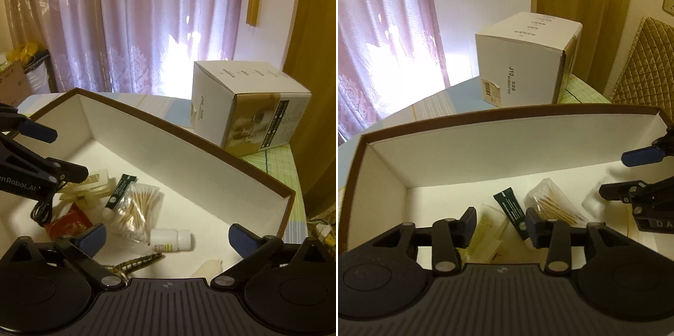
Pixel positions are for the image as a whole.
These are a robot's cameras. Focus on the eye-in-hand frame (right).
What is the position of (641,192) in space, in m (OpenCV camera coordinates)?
(0.103, 0.019, 0.119)

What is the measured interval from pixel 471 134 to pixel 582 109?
11.1 centimetres

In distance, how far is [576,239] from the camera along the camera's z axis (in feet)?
0.300

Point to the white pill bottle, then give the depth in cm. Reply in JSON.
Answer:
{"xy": [592, 203], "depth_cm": 23.7}

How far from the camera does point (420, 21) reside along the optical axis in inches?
31.16

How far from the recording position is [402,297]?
41 mm

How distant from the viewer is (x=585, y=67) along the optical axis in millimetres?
594

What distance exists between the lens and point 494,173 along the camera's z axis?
0.248 m

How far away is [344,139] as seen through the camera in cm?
95.2

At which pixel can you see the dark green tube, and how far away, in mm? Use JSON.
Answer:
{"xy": [511, 211], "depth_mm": 228}

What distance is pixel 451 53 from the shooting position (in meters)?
0.922

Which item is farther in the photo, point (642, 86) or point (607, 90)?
point (607, 90)

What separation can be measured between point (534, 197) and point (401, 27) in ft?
3.817

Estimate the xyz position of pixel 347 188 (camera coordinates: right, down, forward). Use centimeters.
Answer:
(-13.7, 1.8, 12.4)

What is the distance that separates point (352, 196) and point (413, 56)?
116.8 cm

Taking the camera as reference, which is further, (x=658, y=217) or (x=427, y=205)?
(x=427, y=205)

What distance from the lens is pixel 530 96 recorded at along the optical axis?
282mm

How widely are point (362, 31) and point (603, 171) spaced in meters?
1.241

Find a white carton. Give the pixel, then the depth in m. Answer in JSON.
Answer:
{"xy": [526, 64], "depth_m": 0.238}

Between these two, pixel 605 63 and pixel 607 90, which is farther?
pixel 607 90
